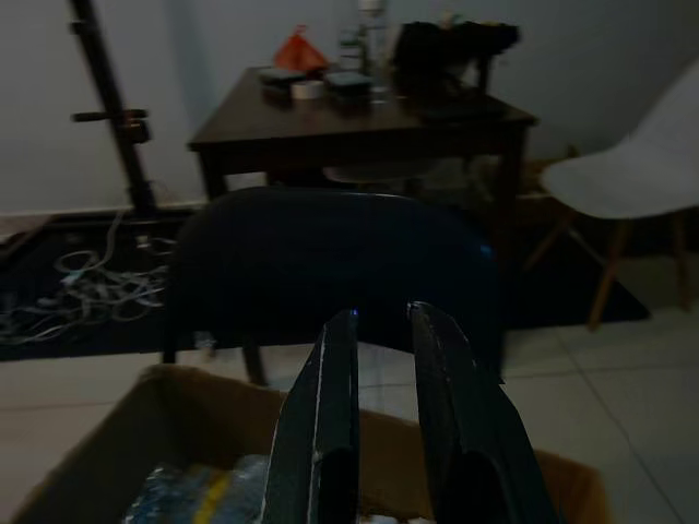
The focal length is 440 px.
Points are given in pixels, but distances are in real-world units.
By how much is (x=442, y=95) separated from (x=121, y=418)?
2.987 ft

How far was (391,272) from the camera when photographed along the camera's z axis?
499 mm

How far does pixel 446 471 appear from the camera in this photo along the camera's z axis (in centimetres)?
7.0

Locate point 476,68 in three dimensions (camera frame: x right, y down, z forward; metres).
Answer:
(0.353, -0.518, 1.236)

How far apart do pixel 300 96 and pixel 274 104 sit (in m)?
0.081

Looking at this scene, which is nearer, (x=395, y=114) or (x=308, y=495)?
(x=308, y=495)

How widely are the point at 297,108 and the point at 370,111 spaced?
179 mm

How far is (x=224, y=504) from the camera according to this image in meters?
0.467

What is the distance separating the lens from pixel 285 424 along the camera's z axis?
7.4 cm

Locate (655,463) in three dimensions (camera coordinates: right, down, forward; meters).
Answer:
(0.640, 0.435, 0.932)

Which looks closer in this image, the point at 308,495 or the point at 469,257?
the point at 308,495

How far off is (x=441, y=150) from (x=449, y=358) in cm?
84.0

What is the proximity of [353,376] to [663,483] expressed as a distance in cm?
112.2

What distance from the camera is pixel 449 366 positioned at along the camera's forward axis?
0.080m

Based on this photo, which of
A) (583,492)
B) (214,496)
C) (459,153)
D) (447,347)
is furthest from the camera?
(459,153)

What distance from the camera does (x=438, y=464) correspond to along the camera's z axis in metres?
0.074

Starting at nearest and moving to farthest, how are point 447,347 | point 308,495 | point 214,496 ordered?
point 308,495 → point 447,347 → point 214,496

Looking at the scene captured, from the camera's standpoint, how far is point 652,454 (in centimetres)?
94.8

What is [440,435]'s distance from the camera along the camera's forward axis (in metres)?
0.075

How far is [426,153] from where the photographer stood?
876mm

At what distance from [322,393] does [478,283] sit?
0.420 m

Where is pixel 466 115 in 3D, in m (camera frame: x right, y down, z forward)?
(0.228, -0.271, 0.864)

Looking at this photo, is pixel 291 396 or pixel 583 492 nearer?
pixel 291 396
